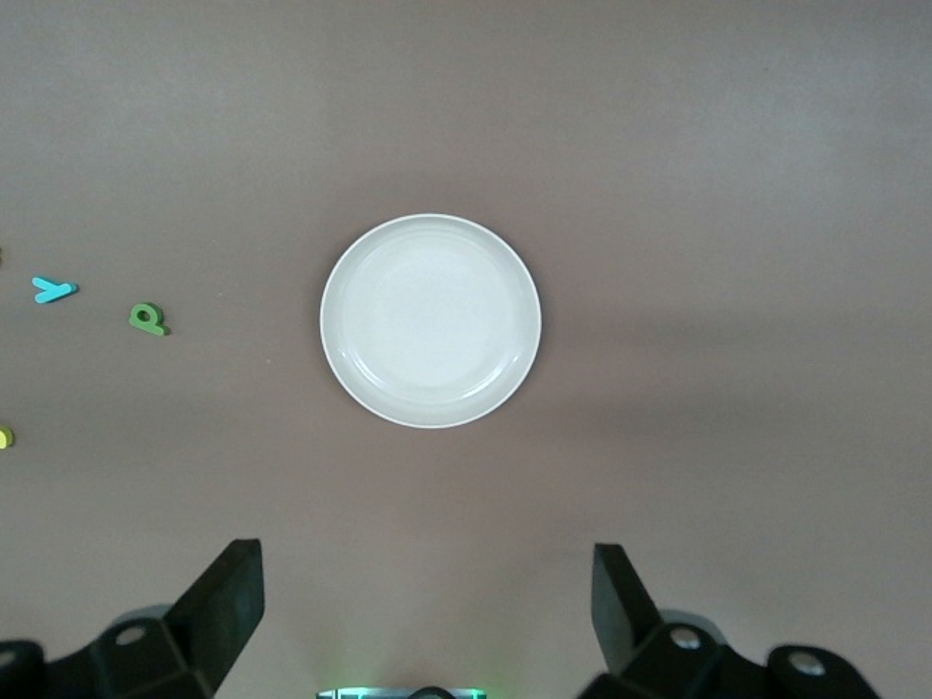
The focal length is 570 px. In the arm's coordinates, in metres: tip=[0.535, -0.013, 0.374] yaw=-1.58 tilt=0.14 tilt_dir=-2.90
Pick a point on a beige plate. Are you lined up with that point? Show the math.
Beige plate: at (428, 319)
Spot straight below the gripper: (439, 317)
Gap right in the picture: about -0.010 m
Gap up in the picture: about -0.002 m
Picture right, in the arm's axes = (cos(yaw), sin(yaw)) = (cos(-1.58), sin(-1.58)) = (-0.009, -1.000)
Picture up, in the arm's axes = (-sin(yaw), cos(yaw)) = (1.000, -0.009)
Move = gap right * picture right + gap up * picture up = -0.010 * (-0.009, -1.000) + (-0.002) * (1.000, -0.009) = (-0.002, 0.010) m
Goal = tip + move = (0.535, -0.013) + (-0.002, 0.010) = (0.533, -0.003) m
Distance to move = sqrt((-0.002)^2 + 0.010^2) = 0.010 m
Lined up (within 0.02 m)? 0.010 < 0.02, so yes
